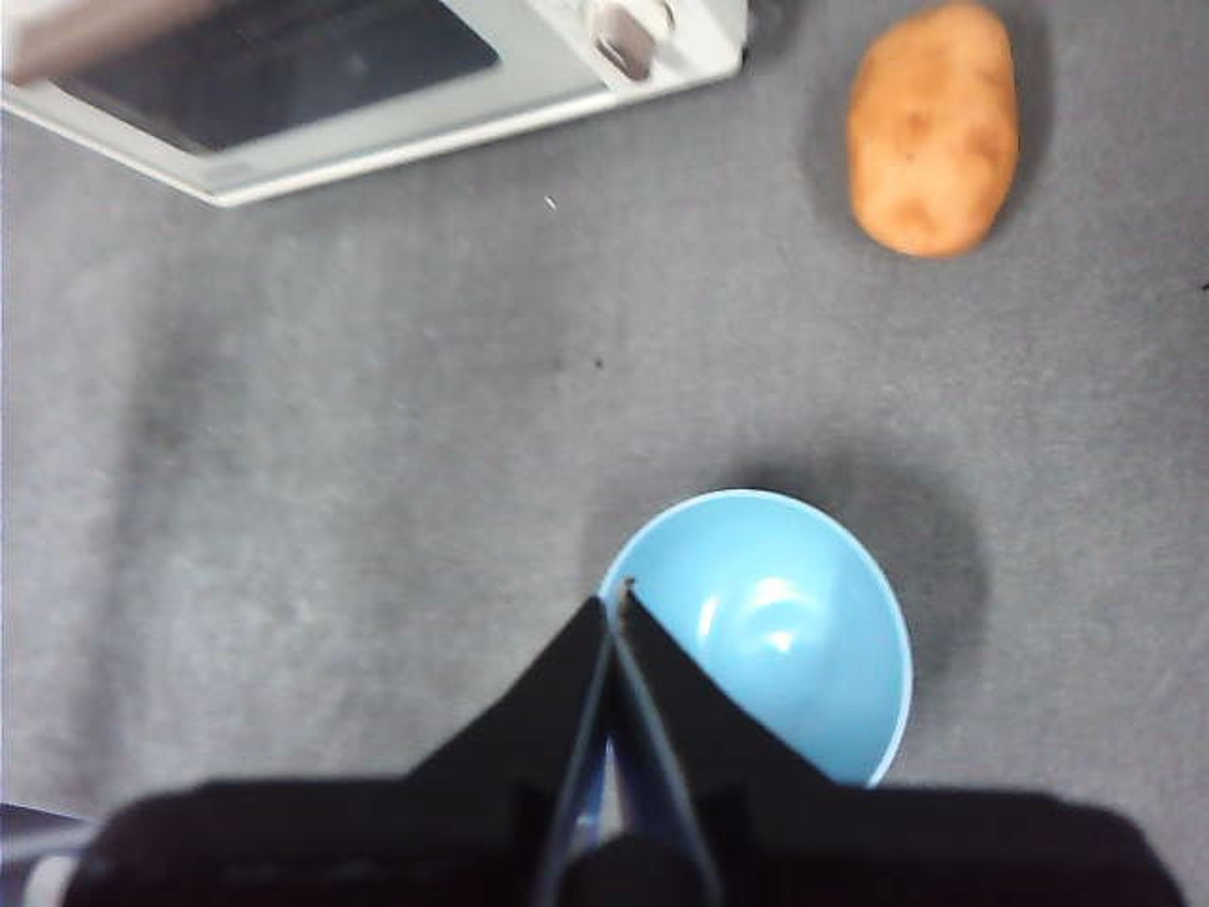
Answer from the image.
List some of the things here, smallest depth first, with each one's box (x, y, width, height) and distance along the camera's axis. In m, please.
- orange potato: [846, 2, 172, 255]; 0.305 m
- blue bowl: [599, 489, 313, 297]; 0.353 m

